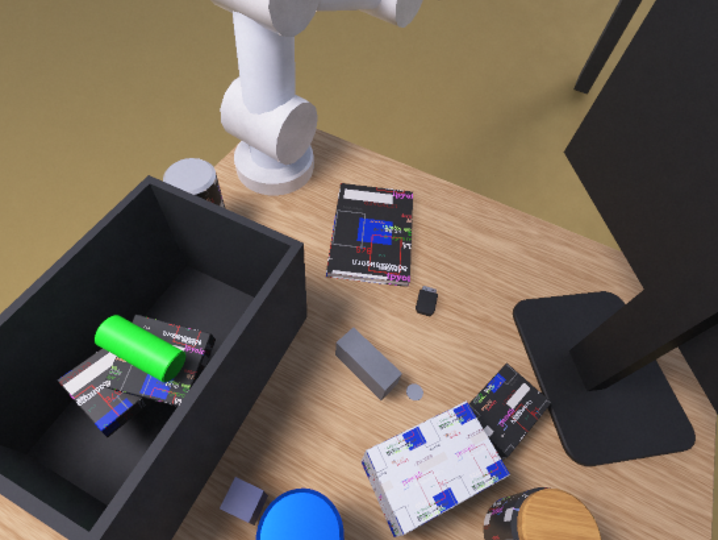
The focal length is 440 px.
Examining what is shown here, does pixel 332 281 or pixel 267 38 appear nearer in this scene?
pixel 267 38

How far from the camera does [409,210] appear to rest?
70.0 centimetres

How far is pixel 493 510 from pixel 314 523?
20.3 centimetres

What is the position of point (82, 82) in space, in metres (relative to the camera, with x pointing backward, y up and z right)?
(-1.790, 0.778, -1.150)

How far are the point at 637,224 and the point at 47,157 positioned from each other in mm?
1814

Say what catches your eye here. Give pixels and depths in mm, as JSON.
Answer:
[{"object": "can", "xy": [300, 536], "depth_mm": 368}, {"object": "box", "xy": [508, 408], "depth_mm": 523}, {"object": "monitor", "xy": [659, 202], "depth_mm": 458}]

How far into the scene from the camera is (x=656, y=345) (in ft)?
1.464

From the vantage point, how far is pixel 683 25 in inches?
16.20

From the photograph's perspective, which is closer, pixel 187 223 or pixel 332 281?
pixel 187 223

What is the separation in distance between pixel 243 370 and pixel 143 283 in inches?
8.04

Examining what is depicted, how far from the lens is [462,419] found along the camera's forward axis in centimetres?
47.4

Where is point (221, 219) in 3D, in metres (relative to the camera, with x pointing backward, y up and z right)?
(-0.475, 0.055, -0.150)

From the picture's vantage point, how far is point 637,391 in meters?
0.568

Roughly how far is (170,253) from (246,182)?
18.6cm

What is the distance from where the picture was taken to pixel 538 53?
2.158 m

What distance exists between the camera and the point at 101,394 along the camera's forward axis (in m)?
0.441

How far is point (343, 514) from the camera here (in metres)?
0.476
